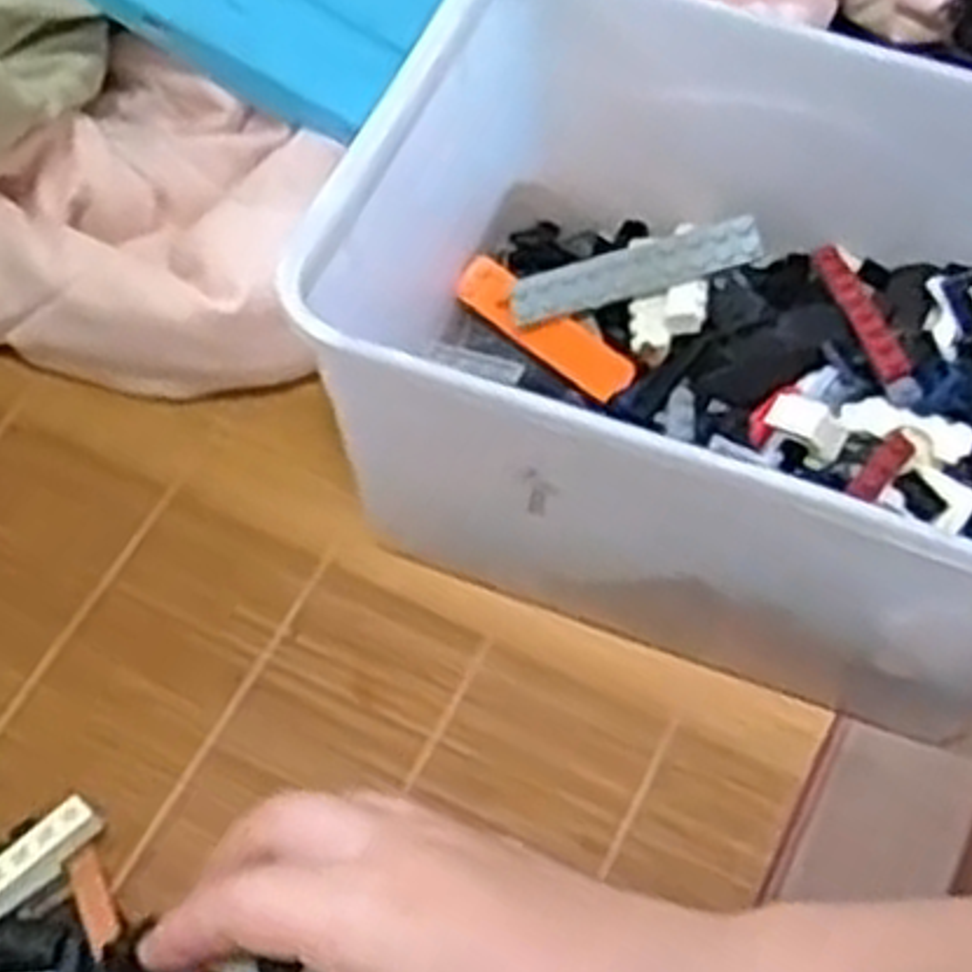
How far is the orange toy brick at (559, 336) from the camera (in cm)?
50.5
